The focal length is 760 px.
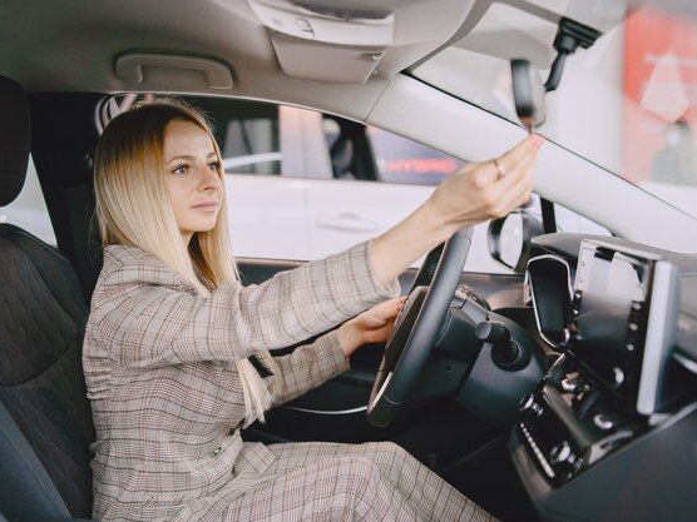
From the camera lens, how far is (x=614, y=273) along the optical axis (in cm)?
107

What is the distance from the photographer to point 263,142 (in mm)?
3447

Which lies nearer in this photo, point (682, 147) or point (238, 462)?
point (238, 462)

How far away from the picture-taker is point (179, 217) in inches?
58.3

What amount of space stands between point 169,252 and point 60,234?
0.60m

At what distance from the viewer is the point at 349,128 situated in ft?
11.5

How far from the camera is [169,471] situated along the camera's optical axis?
4.38 ft

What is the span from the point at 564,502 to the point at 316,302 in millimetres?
440

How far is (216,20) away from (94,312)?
0.60m

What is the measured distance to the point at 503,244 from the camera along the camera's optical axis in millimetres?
2044

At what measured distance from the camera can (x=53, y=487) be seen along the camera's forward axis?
1194mm

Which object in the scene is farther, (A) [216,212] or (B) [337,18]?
(A) [216,212]

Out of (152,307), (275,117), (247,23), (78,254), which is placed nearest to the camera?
(152,307)

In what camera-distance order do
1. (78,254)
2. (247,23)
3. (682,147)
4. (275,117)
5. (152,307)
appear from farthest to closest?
1. (682,147)
2. (275,117)
3. (78,254)
4. (247,23)
5. (152,307)

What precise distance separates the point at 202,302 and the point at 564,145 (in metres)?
0.85

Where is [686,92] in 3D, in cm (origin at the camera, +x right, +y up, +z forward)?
(204, 102, 452)

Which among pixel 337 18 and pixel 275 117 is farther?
pixel 275 117

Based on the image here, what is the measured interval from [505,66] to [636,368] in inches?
31.9

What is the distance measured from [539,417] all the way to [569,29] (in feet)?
2.13

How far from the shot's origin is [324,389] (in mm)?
2065

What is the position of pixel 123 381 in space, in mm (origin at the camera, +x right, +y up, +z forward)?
(-395, -212, 1340)

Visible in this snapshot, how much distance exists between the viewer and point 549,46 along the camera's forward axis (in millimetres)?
1379

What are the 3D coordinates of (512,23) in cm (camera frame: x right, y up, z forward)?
(30, 44, 139)
